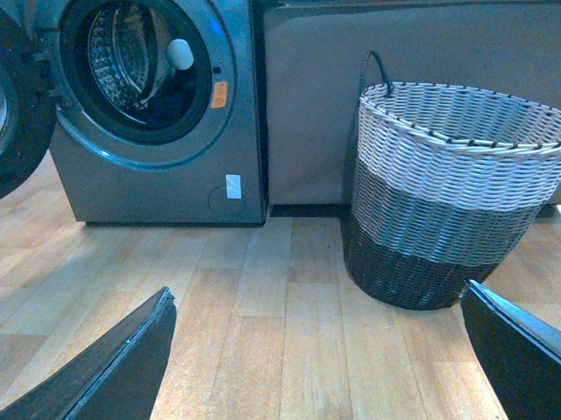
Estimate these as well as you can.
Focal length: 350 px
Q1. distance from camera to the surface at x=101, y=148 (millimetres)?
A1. 976 millimetres

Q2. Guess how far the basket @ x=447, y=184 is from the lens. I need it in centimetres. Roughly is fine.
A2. 62 centimetres

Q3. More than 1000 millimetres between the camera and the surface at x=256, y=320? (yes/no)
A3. no

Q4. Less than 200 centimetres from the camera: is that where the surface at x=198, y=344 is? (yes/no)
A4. yes

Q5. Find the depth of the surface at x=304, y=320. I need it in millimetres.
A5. 784 millimetres

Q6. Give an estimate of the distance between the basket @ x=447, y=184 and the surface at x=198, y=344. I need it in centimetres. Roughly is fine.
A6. 58 centimetres

